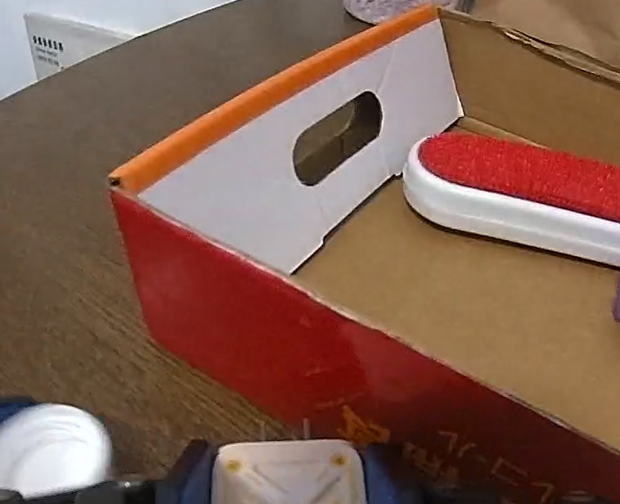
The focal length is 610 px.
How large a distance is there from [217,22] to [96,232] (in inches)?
11.69

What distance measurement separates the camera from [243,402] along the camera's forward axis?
0.203 metres

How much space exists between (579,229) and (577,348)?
0.055m

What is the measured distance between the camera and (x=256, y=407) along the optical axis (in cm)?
20.0

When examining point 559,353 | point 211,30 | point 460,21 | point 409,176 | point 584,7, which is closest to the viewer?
point 559,353

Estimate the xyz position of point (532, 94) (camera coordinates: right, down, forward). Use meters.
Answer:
(0.121, -0.088, 0.312)

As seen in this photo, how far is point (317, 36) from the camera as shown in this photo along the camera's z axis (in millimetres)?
474

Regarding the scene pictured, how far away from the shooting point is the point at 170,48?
0.458 metres

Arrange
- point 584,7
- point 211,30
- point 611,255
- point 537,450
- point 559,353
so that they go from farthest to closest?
point 211,30 > point 584,7 > point 611,255 > point 559,353 > point 537,450

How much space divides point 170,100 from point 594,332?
0.292 m

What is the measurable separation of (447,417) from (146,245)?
0.103 meters

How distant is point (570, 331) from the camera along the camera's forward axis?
0.742 ft

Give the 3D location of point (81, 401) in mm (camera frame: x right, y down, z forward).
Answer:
(-83, 53, 205)

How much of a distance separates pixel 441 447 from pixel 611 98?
8.96 inches

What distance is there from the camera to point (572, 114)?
0.995 ft

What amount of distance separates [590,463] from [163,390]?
0.147 m

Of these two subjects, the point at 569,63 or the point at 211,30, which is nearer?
the point at 569,63

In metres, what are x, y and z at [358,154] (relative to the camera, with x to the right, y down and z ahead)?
(0.022, -0.044, 0.274)

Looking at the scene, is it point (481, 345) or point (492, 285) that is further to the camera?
point (492, 285)

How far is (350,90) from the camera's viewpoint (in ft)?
0.872

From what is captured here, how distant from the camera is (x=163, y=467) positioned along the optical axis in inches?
7.26

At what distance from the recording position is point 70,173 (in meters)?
0.321

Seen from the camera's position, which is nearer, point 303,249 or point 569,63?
point 303,249
